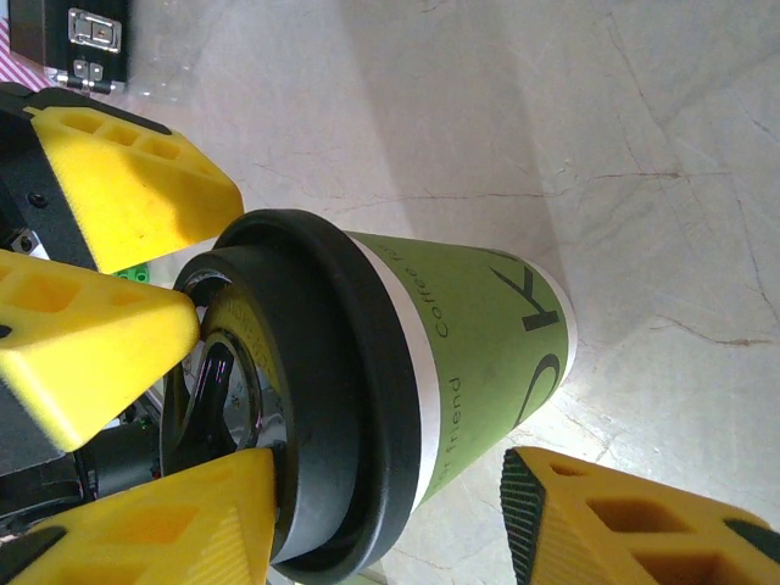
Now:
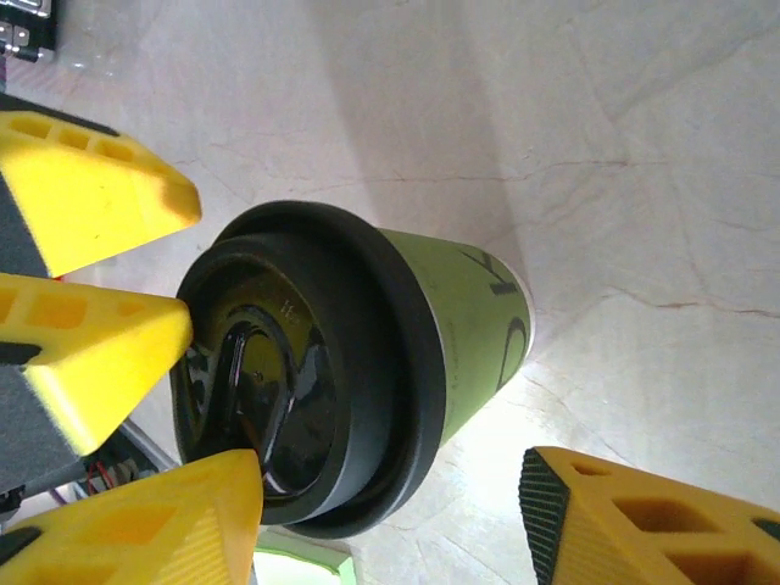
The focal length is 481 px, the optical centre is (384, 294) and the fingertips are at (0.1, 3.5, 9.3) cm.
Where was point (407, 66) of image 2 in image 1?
[437, 75]
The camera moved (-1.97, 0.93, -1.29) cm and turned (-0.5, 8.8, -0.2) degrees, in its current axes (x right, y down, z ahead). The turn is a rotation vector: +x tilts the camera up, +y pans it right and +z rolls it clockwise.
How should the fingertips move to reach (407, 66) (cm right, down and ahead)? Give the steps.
Match in image 1: (437, 75)
Lens distortion: small
Corrected for the turn = (437, 75) rotated by (0.5, -8.8, 0.2) degrees = (364, 71)
Disparity in x = 364 - 407 = -43 px
Pixels from centre = 364 - 384 = -20 px
Depth = (focal length · move right - pixels from centre · move ahead) / disparity = (481 · (-1.97) - (-20) · (-1.29)) / (-43) = (-947.57 - 25.8) / (-43) = -973.37 / (-43) = 22.6 cm
Right of the camera = (x - centre x) · depth / focal length = (407 - 384) · 22.6 / 481 = 1.1 cm
Down from the camera = (y - centre y) · depth / focal length = (66 - 294) · 22.6 / 481 = -10.7 cm
Offset = (right, down, depth) - fingertips = (1.1, -10.7, 22.6) - (0.1, 3.5, 9.3) = (1.0, -14.2, 13.3) cm
Is that point where the fingertips would close? no
